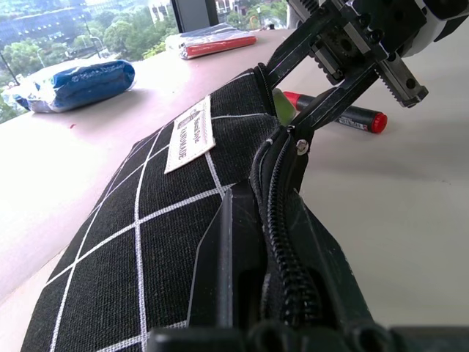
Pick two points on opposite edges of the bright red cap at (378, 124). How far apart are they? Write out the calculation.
True size ≈ 1.7 cm
Endpoints: (374, 133), (384, 114)
Size in pixels = √((384 - 374)² + (133 - 114)²) = 21 px
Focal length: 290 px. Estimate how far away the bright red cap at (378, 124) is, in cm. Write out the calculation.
Distance from the camera = focal length × true size / size in pixels = 290 × 1.7 / 21 = 23.5 cm
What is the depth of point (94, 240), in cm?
12.4
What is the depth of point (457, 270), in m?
0.136
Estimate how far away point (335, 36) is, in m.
0.160
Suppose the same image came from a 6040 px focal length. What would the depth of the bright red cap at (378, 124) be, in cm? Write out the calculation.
Distance from the camera = focal length × true size / size in pixels = 6040 × 1.7 / 21 = 489.0 cm
